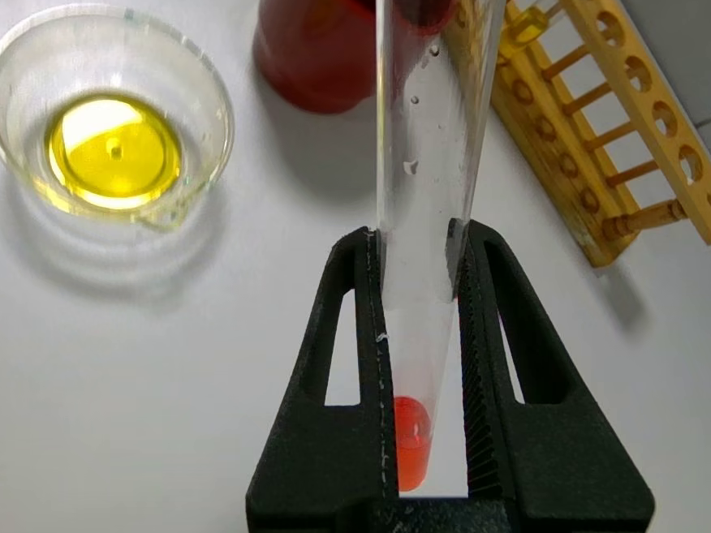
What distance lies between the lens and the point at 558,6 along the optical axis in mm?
322

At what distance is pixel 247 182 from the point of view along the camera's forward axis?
0.266 metres

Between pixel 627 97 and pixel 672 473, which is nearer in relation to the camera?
pixel 627 97

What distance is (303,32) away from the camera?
0.232 meters

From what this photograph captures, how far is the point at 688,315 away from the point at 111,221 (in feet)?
1.345

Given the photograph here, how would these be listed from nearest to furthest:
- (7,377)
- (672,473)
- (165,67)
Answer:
(7,377), (165,67), (672,473)

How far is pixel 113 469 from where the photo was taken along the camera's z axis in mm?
213

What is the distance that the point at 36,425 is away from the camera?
205 millimetres

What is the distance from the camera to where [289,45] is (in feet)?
0.808

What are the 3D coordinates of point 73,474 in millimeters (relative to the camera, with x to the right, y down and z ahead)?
(-109, 81, 207)

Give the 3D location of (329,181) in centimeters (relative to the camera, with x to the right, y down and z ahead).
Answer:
(-1.4, -4.6, 28.8)

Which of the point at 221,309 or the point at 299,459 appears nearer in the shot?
the point at 299,459

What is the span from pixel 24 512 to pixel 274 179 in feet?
0.573

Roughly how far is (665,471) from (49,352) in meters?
0.380

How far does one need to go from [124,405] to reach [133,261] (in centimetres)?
6.1

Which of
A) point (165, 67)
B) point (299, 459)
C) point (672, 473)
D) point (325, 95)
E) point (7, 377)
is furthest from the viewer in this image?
point (672, 473)

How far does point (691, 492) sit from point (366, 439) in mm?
386

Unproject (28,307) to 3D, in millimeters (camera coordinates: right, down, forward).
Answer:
(-129, 16, 213)

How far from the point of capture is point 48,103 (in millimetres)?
227

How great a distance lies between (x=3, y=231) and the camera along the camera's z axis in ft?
0.703

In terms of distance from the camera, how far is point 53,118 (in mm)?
230

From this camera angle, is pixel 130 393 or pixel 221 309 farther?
pixel 221 309

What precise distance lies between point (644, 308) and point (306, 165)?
273 millimetres
